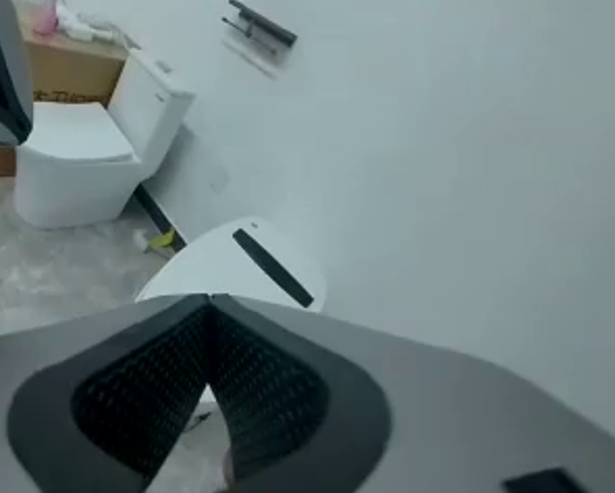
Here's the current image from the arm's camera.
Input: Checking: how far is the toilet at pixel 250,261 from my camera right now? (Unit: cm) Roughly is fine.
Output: 97 centimetres
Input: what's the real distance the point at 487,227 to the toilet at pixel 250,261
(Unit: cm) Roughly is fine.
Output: 70 centimetres
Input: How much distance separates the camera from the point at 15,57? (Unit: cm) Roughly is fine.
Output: 10 centimetres
